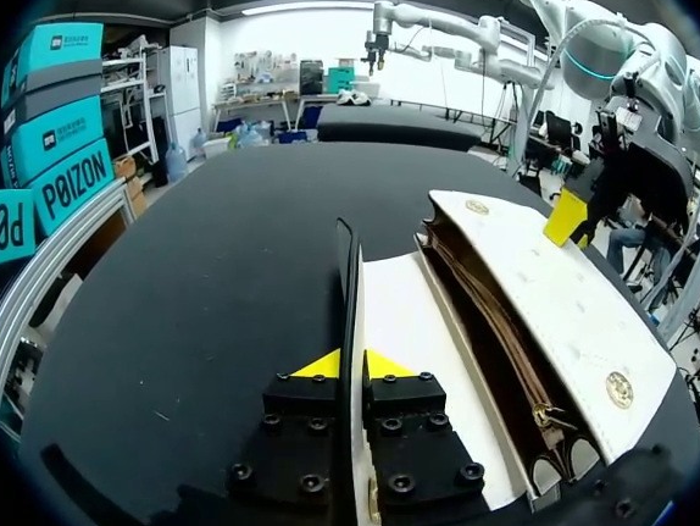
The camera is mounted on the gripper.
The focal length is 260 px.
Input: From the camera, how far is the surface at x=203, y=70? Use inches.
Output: 112.8 inches.
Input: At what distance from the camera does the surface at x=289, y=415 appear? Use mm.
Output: 75 millimeters.
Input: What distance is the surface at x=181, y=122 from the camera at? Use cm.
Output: 283.6 centimeters.
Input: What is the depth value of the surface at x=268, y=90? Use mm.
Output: 3741 millimeters.
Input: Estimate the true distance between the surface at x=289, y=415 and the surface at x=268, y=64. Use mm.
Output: 5150 millimeters.
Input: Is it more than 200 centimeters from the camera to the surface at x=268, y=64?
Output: Yes.
